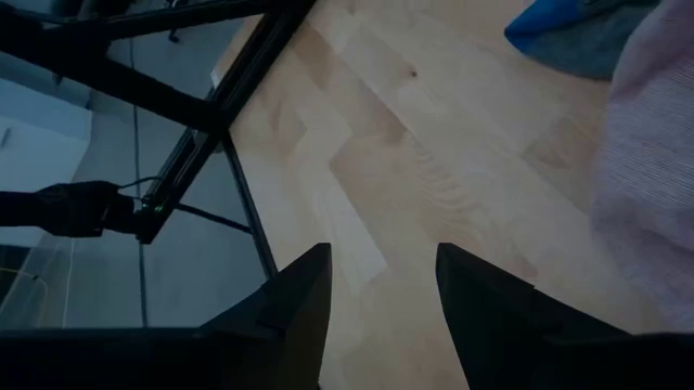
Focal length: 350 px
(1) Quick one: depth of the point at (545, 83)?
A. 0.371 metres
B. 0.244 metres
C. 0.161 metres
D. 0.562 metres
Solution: B.
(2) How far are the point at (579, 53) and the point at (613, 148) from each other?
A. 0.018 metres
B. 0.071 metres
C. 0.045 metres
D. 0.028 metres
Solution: B.
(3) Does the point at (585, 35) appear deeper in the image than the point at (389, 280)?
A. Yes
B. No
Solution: B.
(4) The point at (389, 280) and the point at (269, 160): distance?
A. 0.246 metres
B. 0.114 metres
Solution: A.
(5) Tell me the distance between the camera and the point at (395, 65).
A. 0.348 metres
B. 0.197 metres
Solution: A.
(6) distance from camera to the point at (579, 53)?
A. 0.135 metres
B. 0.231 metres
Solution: B.
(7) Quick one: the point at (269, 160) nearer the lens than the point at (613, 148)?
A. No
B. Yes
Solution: A.
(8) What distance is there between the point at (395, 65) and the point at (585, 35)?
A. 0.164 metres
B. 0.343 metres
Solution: A.
